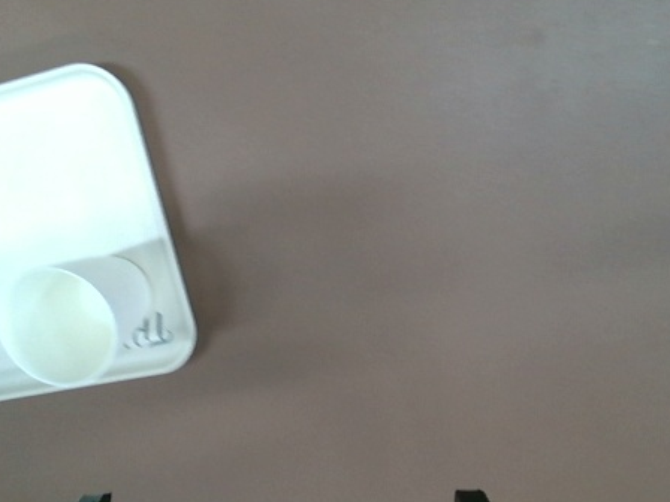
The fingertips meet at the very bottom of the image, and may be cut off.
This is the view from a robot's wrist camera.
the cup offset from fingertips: Left 0.17 meters, up 0.01 meters, forward 0.24 meters.
